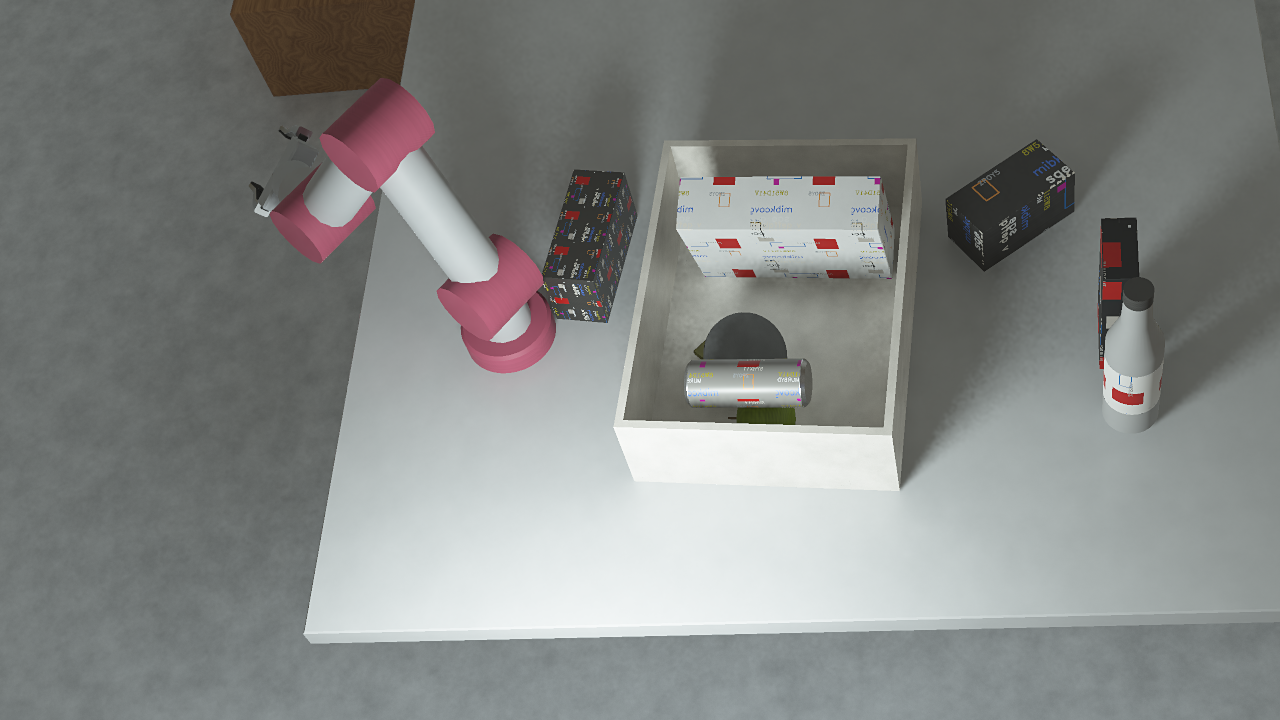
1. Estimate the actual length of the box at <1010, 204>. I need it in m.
approx. 0.15 meters
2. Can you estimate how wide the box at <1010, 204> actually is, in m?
approx. 0.09 meters
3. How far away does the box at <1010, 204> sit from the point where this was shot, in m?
approx. 2.06 meters
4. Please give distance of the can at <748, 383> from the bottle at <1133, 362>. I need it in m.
approx. 0.40 meters
